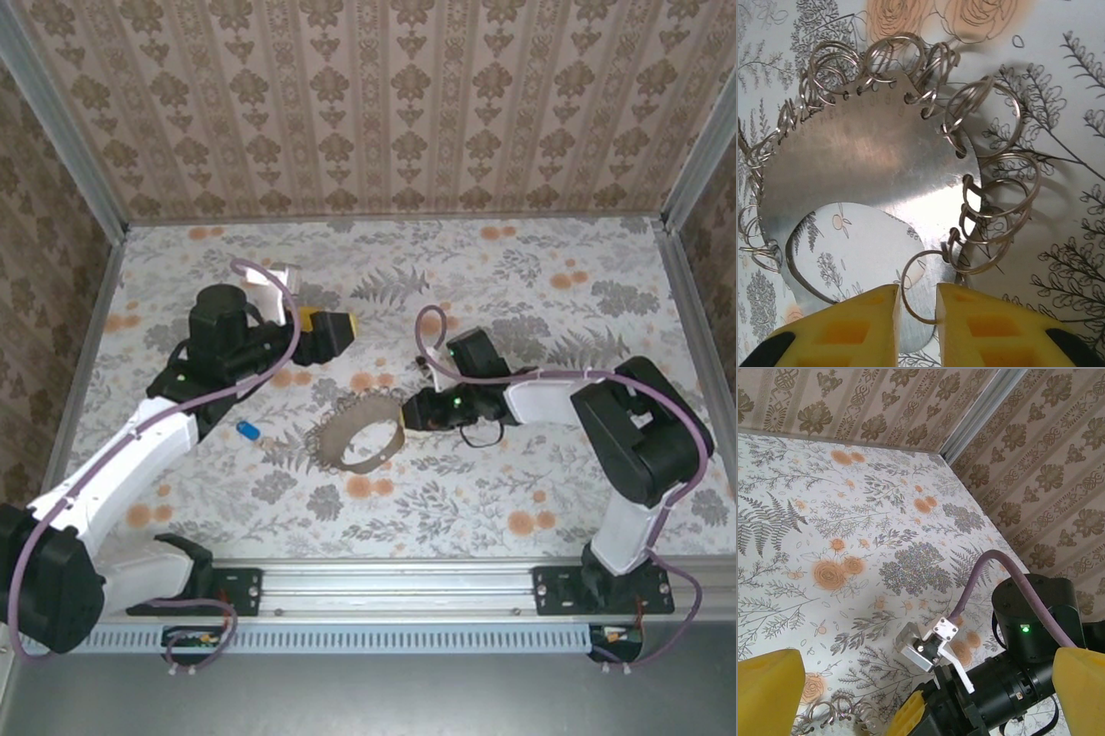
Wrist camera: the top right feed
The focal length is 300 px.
Estimate the real-world distance between point (1015, 250) and point (754, 207). I need it in metres. Round it.
Answer: 0.21 meters
Estimate the real-world distance between point (1063, 104) and point (797, 40). I need it in metres. Round it.
Answer: 0.16 meters
Estimate the real-world distance between point (969, 238) and point (872, 255). I need it in metres. Round it.
Answer: 0.05 meters
How far from the camera would you say point (797, 40) is in metres? Round it.
Answer: 0.17 meters
Need depth of point (1063, 104) from the camera. I need it in metres. Round it.
Answer: 0.08 meters
Is point (754, 207) or is point (969, 238) the farther one from the camera?
Answer: point (754, 207)
Need depth of point (830, 131) from the camera. I need it in metres. Round it.
Answer: 0.14 meters
At what distance from the camera does point (1015, 250) appear in metres? Round it.
Answer: 0.09 meters
